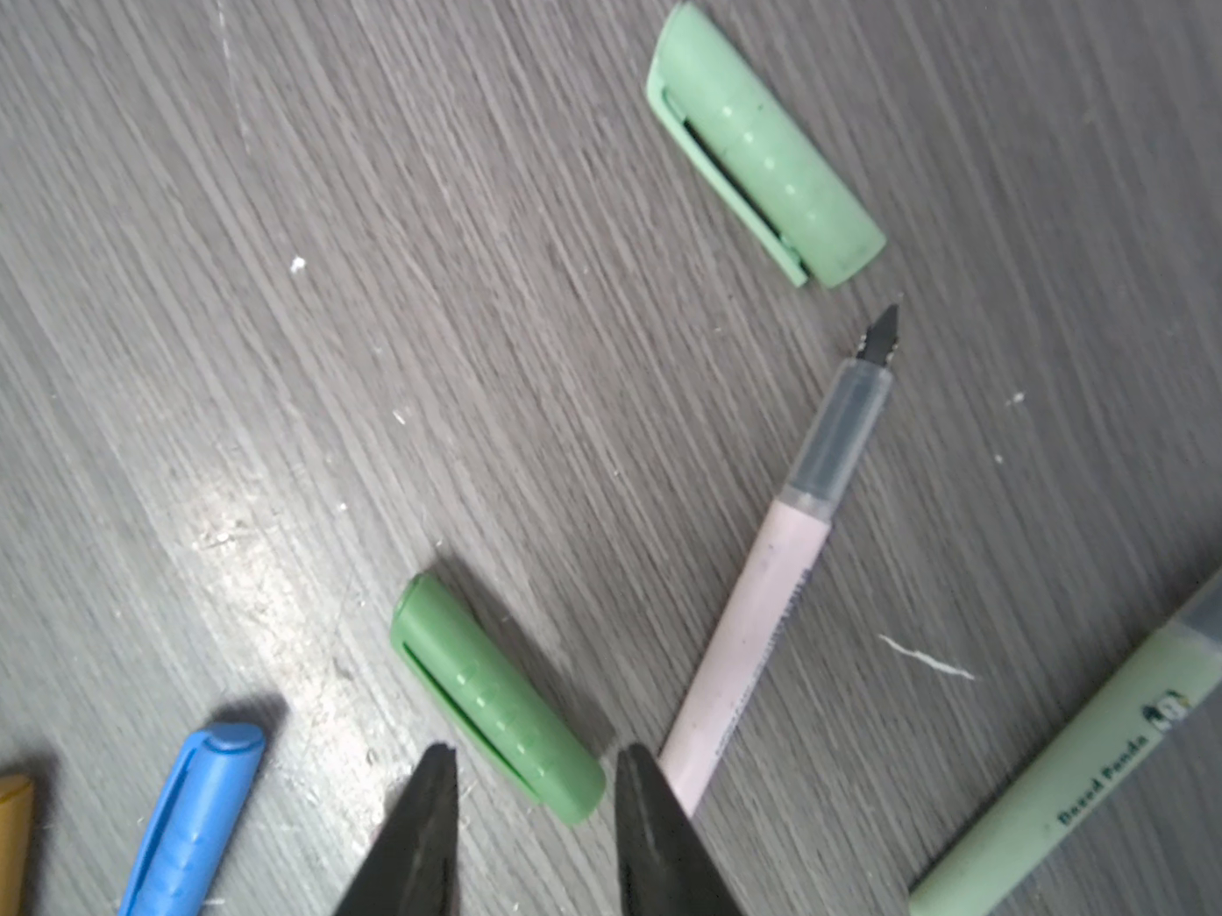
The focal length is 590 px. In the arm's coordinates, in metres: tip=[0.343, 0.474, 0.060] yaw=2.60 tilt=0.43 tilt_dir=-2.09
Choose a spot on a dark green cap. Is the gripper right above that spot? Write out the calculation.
Dark green cap: pixel (498, 696)
Spot straight below the gripper: (536, 685)
Offset right in the picture ≈ -0.008 m
Offset up in the picture ≈ 0.000 m
Picture right, in the arm's axes = (cos(yaw), sin(yaw)) = (cos(2.60), sin(2.60)) = (-0.857, 0.516)
Picture up, in the arm's axes = (-sin(yaw), cos(yaw)) = (-0.516, -0.857)
Move = offset right * picture right + offset up * picture up = -0.008 * (-0.857, 0.516) + 0.000 * (-0.516, -0.857) = (0.007, -0.004) m
Goal = tip + move = (0.343, 0.474) + (0.007, -0.004) = (0.350, 0.470) m
Length of the move = sqrt(0.007^2 + (-0.004)^2) = 0.008 m
Lined up (within 0.02 m)? 0.008 < 0.02, so yes
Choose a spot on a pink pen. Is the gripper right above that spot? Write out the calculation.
Pink pen: pixel (765, 607)
Spot straight below the gripper: (536, 685)
Offset right in the picture ≈ 0.046 m
Offset up in the picture ≈ 0.016 m
Picture right, in the arm's axes = (cos(yaw), sin(yaw)) = (cos(2.60), sin(2.60)) = (-0.857, 0.516)
Picture up, in the arm's axes = (-sin(yaw), cos(yaw)) = (-0.516, -0.857)
Move = offset right * picture right + offset up * picture up = 0.046 * (-0.857, 0.516) + 0.016 * (-0.516, -0.857) = (-0.048, 0.010) m
Goal = tip + move = (0.343, 0.474) + (-0.048, 0.010) = (0.295, 0.484) m
Length of the move = sqrt((-0.048)^2 + 0.010^2) = 0.049 m
Lined up (within 0.02 m)? 0.049 >= 0.02, so no
